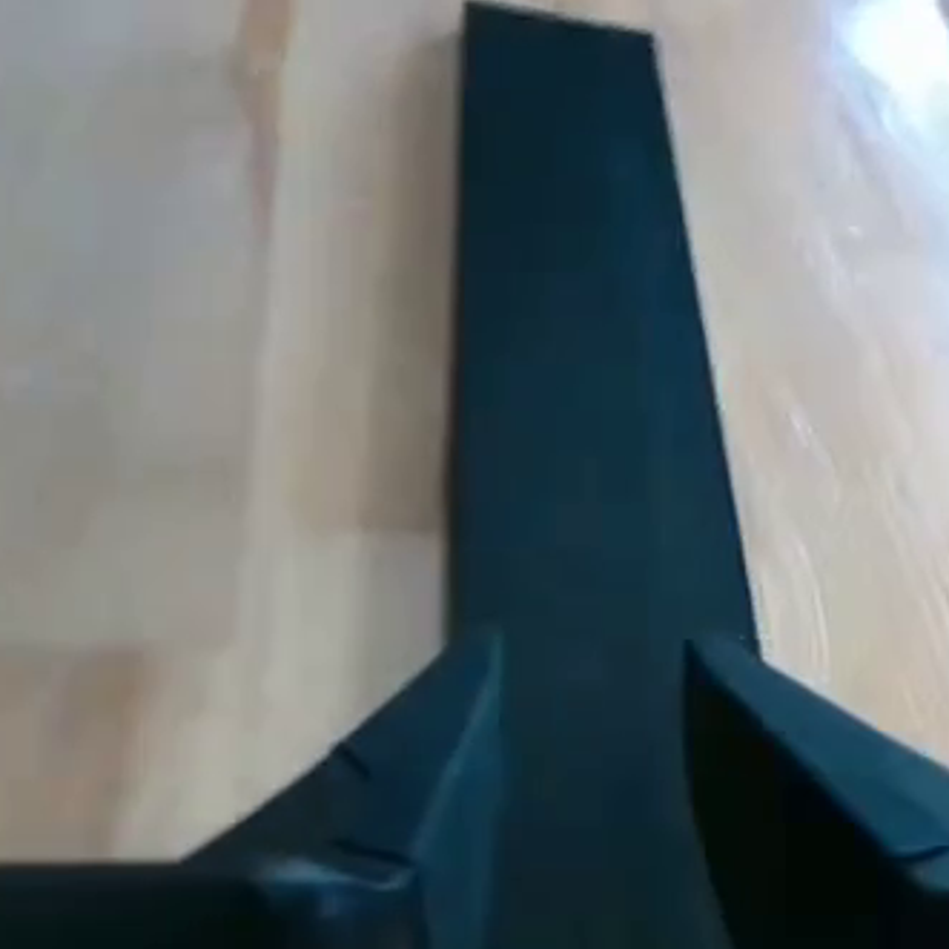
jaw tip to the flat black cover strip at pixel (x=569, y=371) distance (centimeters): 8.5
